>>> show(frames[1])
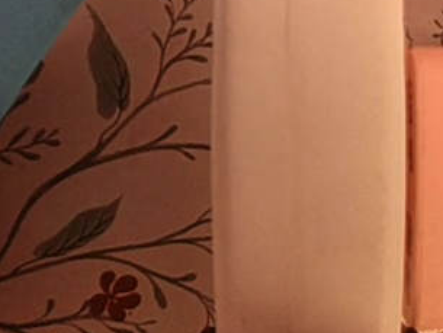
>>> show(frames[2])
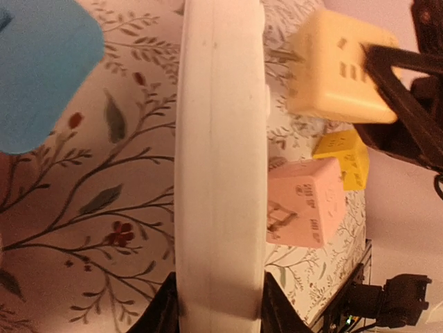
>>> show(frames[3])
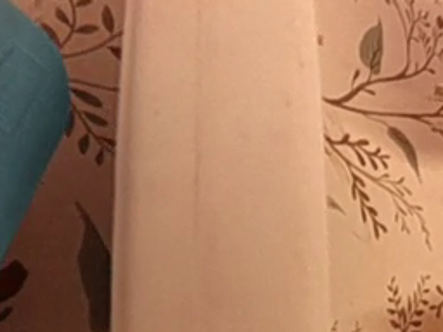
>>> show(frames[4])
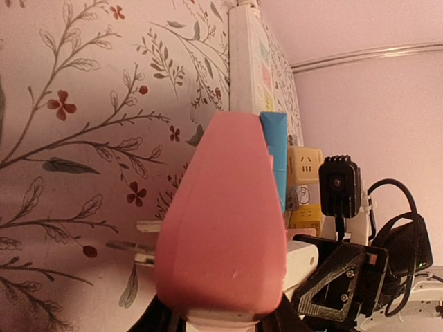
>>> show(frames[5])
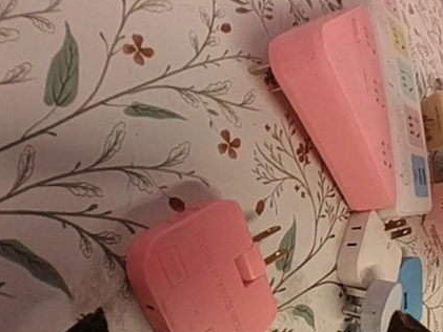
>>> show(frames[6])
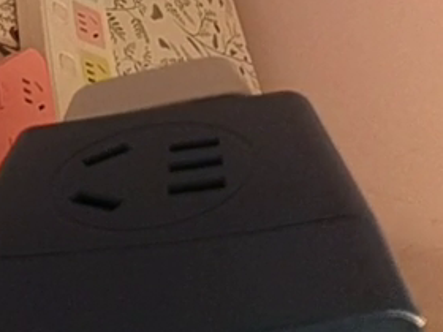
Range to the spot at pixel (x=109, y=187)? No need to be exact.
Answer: Roughly 74 millimetres
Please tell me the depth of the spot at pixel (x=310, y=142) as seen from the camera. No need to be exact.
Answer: Roughly 81 millimetres
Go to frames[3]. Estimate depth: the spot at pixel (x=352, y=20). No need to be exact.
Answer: Roughly 237 millimetres
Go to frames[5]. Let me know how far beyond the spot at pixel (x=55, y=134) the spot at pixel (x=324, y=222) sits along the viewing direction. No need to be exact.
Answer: Roughly 95 millimetres
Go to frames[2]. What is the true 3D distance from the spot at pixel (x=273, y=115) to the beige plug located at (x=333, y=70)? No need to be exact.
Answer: Roughly 131 millimetres
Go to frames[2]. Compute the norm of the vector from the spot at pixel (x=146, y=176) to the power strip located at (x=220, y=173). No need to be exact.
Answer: Roughly 75 millimetres
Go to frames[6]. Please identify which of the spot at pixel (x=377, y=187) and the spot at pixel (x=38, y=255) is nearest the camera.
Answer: The spot at pixel (x=38, y=255)
